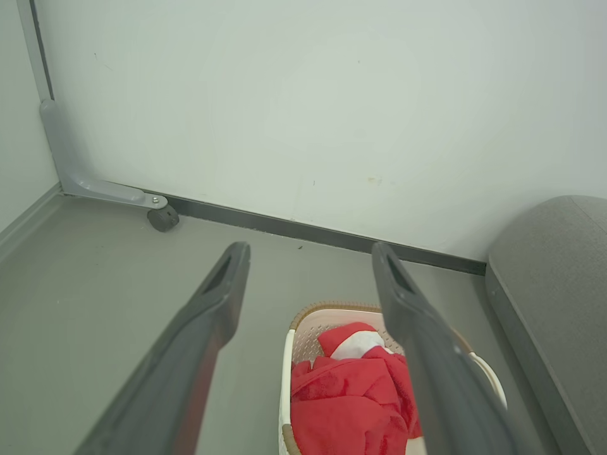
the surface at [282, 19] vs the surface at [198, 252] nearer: surface at [282, 19]
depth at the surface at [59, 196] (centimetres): 65.2
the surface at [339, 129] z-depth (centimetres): 60.8
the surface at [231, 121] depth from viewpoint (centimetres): 60.6
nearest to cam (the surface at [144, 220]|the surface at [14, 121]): surface at [14, 121]
